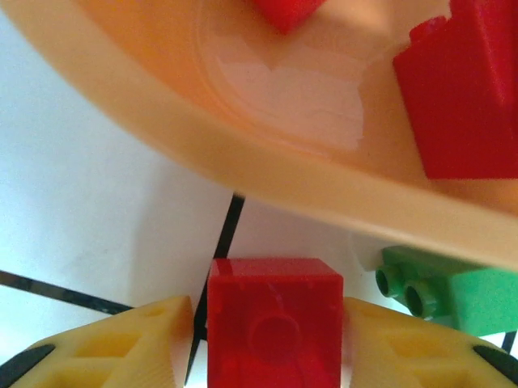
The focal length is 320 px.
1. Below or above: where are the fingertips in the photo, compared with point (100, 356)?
Above
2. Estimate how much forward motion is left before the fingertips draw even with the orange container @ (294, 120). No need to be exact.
Approx. 25 mm
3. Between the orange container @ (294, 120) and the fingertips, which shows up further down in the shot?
The fingertips
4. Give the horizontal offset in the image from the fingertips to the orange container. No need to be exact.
Right by 9 mm
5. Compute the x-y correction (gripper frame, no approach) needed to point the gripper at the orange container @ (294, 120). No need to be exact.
Right by 9 mm; up by 50 mm
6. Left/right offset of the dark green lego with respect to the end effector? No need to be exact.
Right by 50 mm
